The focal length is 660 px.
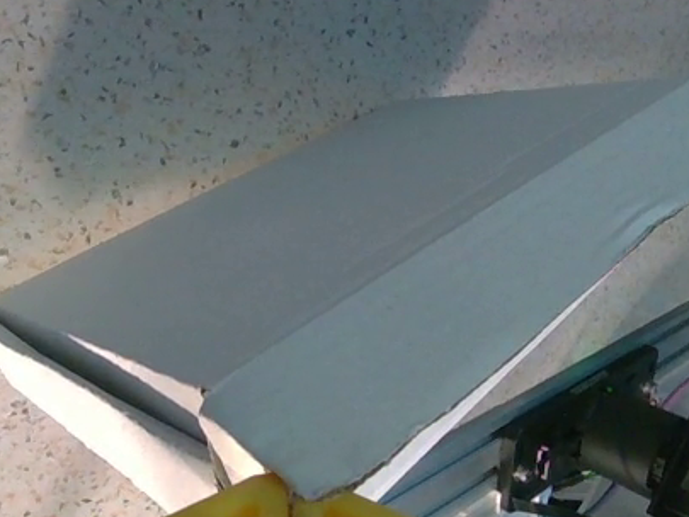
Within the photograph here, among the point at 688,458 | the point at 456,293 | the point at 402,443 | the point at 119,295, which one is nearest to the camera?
the point at 402,443

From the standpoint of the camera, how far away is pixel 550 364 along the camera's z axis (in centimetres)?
46.8

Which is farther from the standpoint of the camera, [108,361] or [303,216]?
[303,216]

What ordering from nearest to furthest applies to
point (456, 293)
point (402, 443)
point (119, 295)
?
point (402, 443) < point (456, 293) < point (119, 295)

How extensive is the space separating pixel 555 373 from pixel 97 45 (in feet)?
1.258

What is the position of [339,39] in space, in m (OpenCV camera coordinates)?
(-0.003, -0.089, 0.274)

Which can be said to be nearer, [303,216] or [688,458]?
[303,216]

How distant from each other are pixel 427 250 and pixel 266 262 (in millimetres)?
39

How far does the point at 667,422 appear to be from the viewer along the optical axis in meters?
0.464

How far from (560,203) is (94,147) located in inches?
5.80

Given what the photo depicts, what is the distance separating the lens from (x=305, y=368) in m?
0.109

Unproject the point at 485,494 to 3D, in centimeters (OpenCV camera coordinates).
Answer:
(9.4, 15.9, 45.2)

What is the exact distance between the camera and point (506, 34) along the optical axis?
346mm

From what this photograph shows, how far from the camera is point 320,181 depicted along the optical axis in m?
0.206

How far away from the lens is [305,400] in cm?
10.4

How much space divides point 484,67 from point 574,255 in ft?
0.738

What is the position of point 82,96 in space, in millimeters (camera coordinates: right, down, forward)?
(-85, -53, 208)

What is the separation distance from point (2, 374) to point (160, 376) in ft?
0.415

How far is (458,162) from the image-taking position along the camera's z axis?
0.601 ft

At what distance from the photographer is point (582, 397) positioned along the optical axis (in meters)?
0.494

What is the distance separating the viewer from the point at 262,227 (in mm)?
178

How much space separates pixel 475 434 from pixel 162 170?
28.1 cm

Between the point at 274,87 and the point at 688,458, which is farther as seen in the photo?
the point at 688,458
